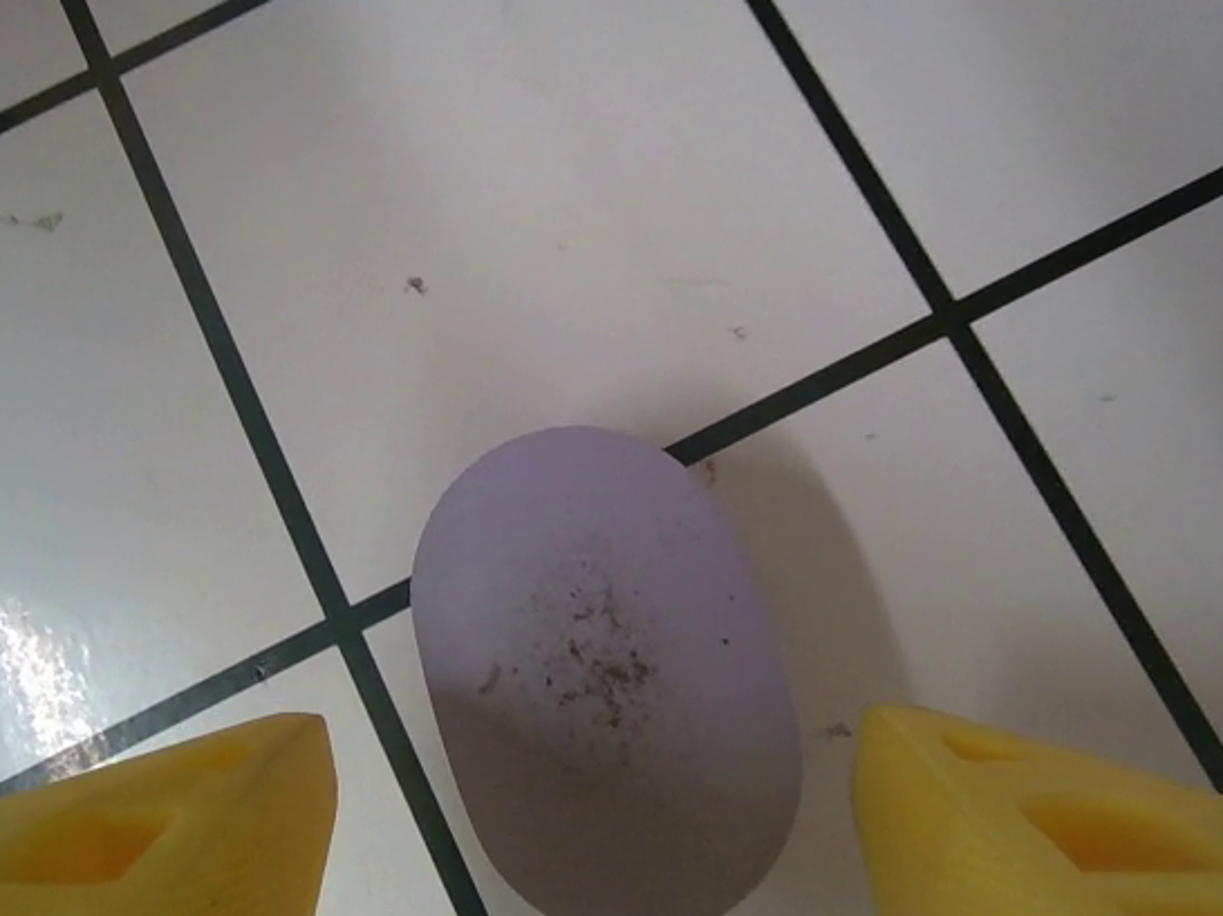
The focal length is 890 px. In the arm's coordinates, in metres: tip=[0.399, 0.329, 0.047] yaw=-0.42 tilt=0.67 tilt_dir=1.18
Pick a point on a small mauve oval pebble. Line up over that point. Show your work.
Small mauve oval pebble: at (605, 675)
Spot straight below the gripper: (593, 752)
Gap right in the image ≈ 0.002 m
Gap up in the image ≈ 0.008 m
Image right, in the arm's axes = (cos(yaw), sin(yaw)) = (cos(-0.42), sin(-0.42)) = (0.913, -0.408)
Image up, in the arm's axes = (-sin(yaw), cos(yaw)) = (0.408, 0.913)
Move = gap right · image right + gap up · image up = 0.002 · (0.913, -0.408) + 0.008 · (0.408, 0.913) = (0.005, 0.006) m
New position = tip + move = (0.399, 0.329) + (0.005, 0.006) = (0.404, 0.335) m
Distance to move = √(0.005² + 0.006²) = 0.008 m
Lined up before moving (within 0.02 m)? 0.008 < 0.02, so yes
